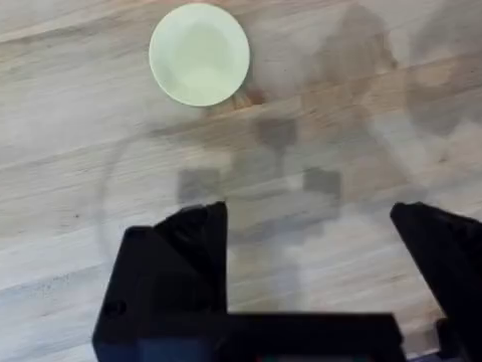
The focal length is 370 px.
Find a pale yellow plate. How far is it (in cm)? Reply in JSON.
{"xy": [200, 48], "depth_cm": 42.2}
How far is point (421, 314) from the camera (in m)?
0.47
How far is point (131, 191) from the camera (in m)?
0.44
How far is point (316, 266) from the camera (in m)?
0.45
